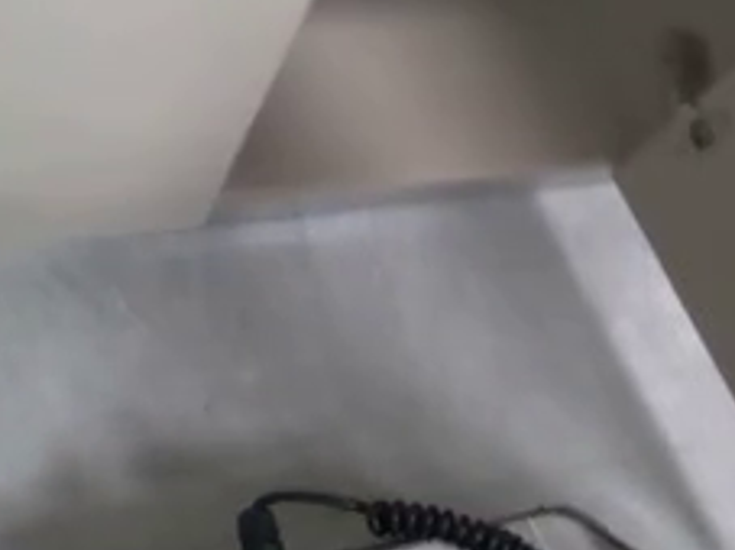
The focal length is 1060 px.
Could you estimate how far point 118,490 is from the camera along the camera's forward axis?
789 millimetres

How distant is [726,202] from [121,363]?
0.484 m

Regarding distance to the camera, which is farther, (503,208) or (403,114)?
(503,208)

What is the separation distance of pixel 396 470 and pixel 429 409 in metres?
0.063

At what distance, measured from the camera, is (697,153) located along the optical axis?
83.6 centimetres

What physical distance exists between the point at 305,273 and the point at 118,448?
8.72 inches

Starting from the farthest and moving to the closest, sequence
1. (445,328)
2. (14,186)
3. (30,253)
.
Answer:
1. (445,328)
2. (30,253)
3. (14,186)

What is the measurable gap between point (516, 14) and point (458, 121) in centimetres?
13.4

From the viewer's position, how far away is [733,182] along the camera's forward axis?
81.3 cm

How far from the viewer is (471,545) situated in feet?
2.061

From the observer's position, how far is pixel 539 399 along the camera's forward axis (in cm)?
94.3

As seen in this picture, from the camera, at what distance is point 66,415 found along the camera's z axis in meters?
0.795

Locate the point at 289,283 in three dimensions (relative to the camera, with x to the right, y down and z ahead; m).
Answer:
(-0.068, 0.009, 0.900)

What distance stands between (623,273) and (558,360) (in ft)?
0.400

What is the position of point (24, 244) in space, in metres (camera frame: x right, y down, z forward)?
(-0.234, -0.020, 0.705)

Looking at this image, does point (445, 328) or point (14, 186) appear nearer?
point (14, 186)

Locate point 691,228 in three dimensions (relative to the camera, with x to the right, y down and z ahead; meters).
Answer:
(0.255, -0.036, 0.858)

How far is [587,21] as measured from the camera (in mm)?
925

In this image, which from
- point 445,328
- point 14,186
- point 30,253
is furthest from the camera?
point 445,328

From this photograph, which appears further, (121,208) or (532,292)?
(532,292)

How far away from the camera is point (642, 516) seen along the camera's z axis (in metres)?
0.935

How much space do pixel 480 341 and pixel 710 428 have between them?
0.782 ft

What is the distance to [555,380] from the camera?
37.66 inches
